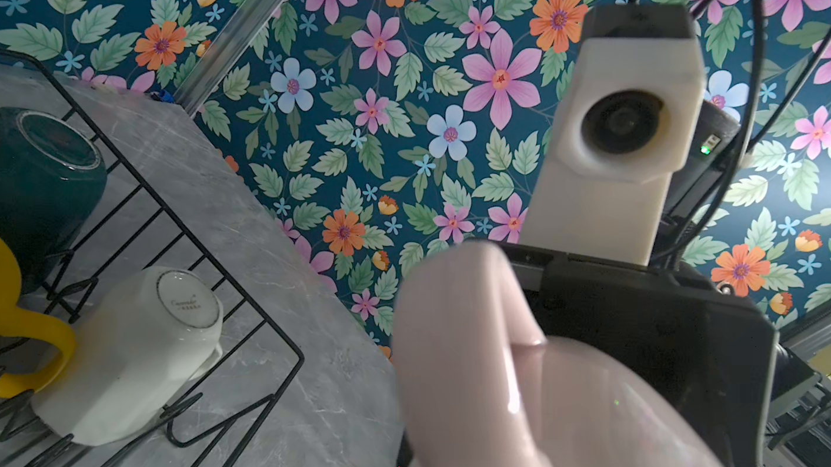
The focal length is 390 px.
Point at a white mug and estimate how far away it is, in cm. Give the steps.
Location: (140, 354)
Edges: (89, 315), (168, 400)
Size in the image = sqrt((168 - 89)^2 + (400 - 315)^2) = 116 px
Actual size ≈ 7.4 cm
Distance from the camera = focal length * actual size / size in the image = 390 * 7.4 / 116 = 24.9 cm
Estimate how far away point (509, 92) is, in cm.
67.4
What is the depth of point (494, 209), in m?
0.728
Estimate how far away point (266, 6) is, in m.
0.686
